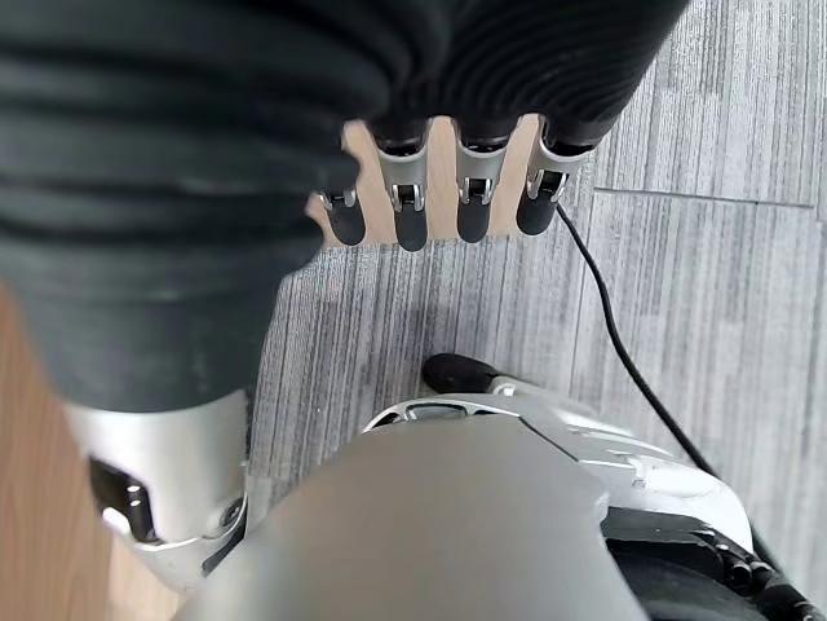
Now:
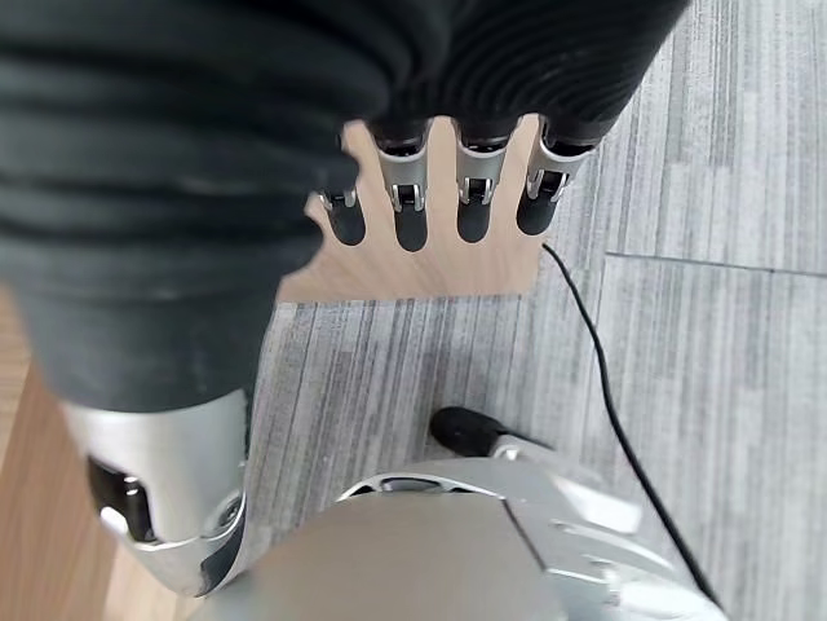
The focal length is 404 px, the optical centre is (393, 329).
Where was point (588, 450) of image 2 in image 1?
[576, 388]
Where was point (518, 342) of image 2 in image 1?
[507, 285]
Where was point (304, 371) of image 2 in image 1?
[289, 325]
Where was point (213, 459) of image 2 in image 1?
moved
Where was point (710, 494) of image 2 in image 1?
[688, 422]
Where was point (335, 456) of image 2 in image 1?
[329, 407]
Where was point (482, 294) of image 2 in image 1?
hidden
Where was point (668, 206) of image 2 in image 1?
[658, 136]
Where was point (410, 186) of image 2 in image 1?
on the gripper
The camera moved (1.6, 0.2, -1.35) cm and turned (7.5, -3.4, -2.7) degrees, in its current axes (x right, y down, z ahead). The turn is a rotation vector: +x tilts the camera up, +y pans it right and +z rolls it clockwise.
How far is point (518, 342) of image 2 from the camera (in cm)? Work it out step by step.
Match in image 1: (507, 285)
Lens distortion: small
Corrected for the turn = (507, 285) rotated by (-7.5, 3.4, 2.7) degrees = (533, 344)
Parallax in x = 533 - 518 = 15 px
Pixels from centre = 533 - 393 = 140 px
Depth = (focal length * move right - pixels from centre * move ahead) / parallax = (404 * 1.6 - 140 * (-1.35)) / 15 = (646.4 - (-189)) / 15 = 835.4 / 15 = 55.7 cm
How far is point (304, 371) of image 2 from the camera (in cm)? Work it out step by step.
Match in image 1: (289, 325)
Lens distortion: small
Corrected for the turn = (289, 325) rotated by (-7.5, 3.4, 2.7) degrees = (313, 373)
Parallax in x = 313 - 304 = 9 px, too small to triangulate
Depth by eye ≈ 58.9 cm
